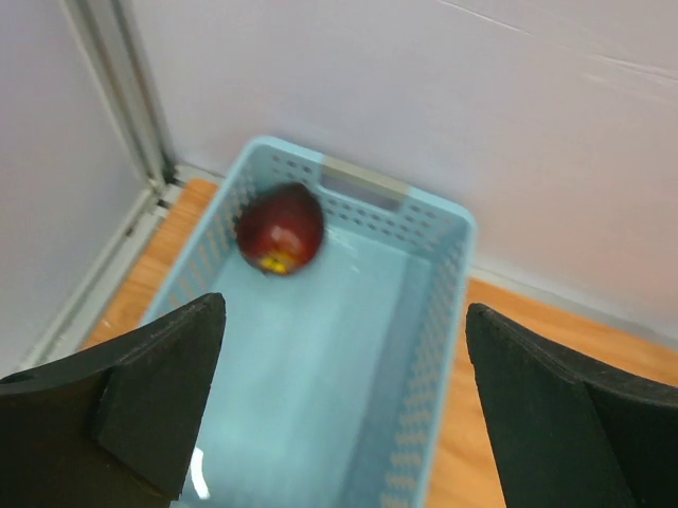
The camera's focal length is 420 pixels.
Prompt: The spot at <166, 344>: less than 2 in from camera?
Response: No

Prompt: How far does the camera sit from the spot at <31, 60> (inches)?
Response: About 10.8 in

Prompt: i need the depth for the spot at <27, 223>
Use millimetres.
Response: About 316 mm

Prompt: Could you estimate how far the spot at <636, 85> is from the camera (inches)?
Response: About 9.8 in

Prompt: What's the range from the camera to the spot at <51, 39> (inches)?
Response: About 11.2 in

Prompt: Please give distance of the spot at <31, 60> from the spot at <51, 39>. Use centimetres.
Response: About 2.2 cm

